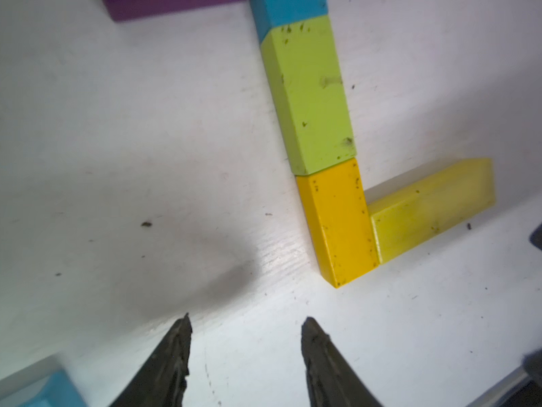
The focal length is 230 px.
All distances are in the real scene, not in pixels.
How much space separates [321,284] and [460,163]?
4.40 inches

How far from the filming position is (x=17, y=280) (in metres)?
0.09

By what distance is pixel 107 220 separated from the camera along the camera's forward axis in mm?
95

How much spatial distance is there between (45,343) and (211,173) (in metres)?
0.10

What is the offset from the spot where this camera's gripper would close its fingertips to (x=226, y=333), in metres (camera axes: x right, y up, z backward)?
(-0.014, -0.017, -0.027)

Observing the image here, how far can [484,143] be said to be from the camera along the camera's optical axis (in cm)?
16.5

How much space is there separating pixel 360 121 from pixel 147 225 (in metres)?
0.12

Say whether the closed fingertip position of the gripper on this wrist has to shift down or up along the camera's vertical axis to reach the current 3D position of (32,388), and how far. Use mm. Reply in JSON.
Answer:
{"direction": "down", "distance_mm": 27}

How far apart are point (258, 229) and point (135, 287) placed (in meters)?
0.07

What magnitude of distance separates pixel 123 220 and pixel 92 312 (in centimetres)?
4.3

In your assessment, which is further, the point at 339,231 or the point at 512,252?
the point at 512,252

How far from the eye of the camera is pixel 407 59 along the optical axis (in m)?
0.14

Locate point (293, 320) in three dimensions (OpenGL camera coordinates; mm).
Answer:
(12, -63, -136)

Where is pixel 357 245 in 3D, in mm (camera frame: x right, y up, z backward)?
(44, -21, -125)

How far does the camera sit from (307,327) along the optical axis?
0.09m

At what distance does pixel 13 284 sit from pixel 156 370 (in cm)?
7.9

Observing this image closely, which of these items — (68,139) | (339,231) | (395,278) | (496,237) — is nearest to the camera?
(68,139)

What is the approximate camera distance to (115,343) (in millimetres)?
103

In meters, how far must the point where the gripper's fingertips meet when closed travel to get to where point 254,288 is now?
0.03

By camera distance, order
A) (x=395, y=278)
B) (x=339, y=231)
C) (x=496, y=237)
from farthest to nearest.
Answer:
(x=496, y=237) > (x=395, y=278) > (x=339, y=231)

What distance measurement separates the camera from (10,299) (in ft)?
0.28

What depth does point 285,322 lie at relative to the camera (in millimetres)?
134

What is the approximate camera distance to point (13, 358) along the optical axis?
8.9 cm

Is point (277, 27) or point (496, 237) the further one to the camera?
point (496, 237)

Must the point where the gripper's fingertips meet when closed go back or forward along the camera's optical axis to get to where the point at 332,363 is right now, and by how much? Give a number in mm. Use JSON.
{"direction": "back", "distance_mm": 24}

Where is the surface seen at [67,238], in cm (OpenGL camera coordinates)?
(-8.8, -1.4, -9.0)

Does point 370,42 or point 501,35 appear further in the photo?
point 501,35
